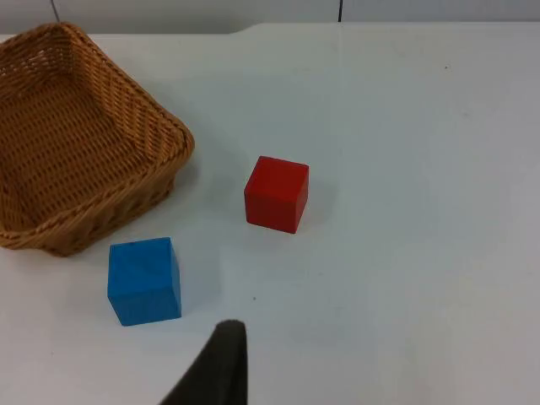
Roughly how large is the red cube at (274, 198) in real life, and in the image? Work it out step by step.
Physical span ≈ 6.5 cm
Opposite edges: (268, 227), (284, 161)
Span in the image = sqrt((284 - 268)^2 + (227 - 161)^2) = 68 px
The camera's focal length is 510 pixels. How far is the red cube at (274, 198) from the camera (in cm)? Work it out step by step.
Depth = focal length * physical span / span in the image = 510 * 6.5 / 68 = 48.8 cm
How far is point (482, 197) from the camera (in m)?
0.52
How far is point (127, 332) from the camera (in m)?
0.43
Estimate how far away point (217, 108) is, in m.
0.62
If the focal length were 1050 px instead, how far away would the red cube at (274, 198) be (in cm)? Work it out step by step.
Depth = focal length * physical span / span in the image = 1050 * 6.5 / 68 = 100.4 cm
